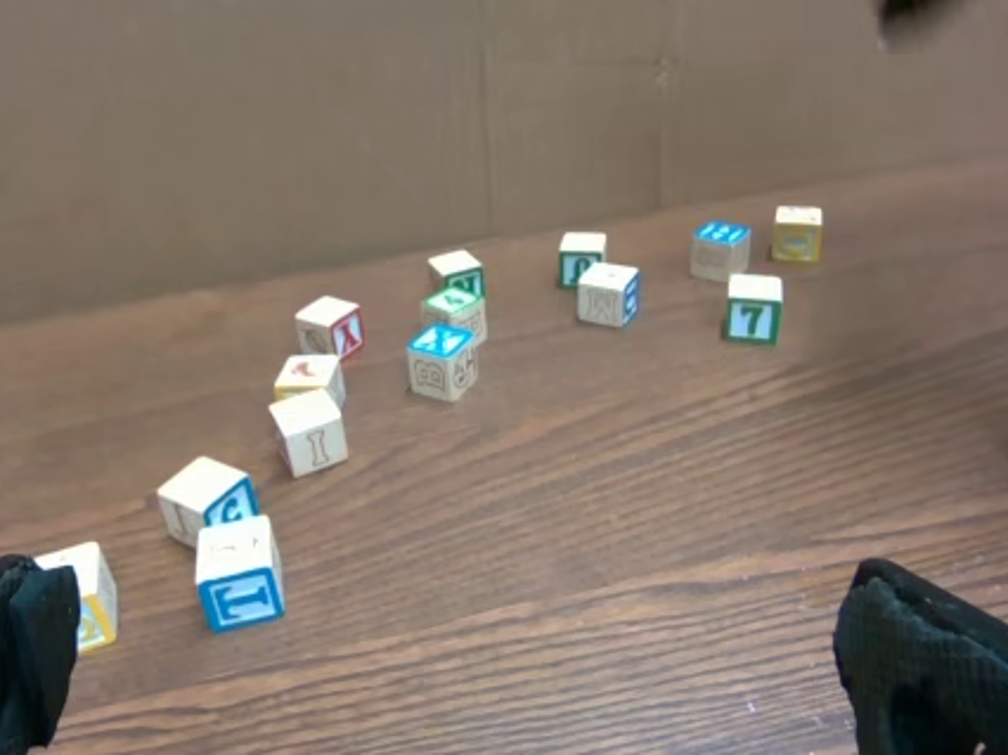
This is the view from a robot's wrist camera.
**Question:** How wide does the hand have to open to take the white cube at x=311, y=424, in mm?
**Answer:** Looks like 33 millimeters.

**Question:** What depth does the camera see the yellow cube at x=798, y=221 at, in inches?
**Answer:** I'd estimate 21.2 inches.

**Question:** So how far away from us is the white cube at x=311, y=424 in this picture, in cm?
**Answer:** The depth is 38.4 centimeters.

